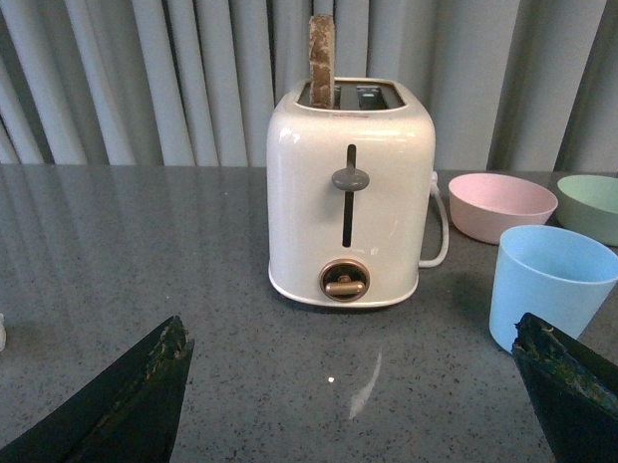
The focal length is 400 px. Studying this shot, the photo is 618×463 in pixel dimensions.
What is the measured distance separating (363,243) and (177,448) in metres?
0.17

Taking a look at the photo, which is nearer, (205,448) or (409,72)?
(205,448)

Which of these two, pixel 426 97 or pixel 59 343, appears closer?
pixel 59 343

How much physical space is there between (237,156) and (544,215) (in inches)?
17.61

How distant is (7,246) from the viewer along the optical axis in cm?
43.0

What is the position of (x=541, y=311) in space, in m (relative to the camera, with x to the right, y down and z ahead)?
(0.152, 0.052, 0.257)

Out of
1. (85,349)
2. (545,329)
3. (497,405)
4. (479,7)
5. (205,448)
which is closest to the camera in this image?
(545,329)

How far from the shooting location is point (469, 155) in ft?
2.10

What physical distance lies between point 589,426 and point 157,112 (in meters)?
0.65

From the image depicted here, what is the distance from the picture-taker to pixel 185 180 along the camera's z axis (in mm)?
598

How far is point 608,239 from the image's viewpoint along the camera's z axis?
1.430 ft

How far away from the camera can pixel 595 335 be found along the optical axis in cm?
31.6

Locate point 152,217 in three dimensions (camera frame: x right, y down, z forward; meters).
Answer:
(-0.195, -0.017, 0.493)

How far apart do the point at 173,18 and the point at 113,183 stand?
0.25 meters

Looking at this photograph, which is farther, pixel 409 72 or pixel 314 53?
pixel 409 72

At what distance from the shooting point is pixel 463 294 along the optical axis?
357 mm

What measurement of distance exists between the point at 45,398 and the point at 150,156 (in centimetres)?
49.1

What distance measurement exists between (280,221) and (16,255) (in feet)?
1.04

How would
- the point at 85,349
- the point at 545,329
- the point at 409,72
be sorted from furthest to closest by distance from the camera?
the point at 409,72 → the point at 85,349 → the point at 545,329

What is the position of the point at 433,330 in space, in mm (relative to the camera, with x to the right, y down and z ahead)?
(99, 79, 316)

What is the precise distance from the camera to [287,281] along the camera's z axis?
30.3 centimetres

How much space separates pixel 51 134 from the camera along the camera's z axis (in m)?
0.63

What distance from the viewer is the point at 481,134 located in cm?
62.0
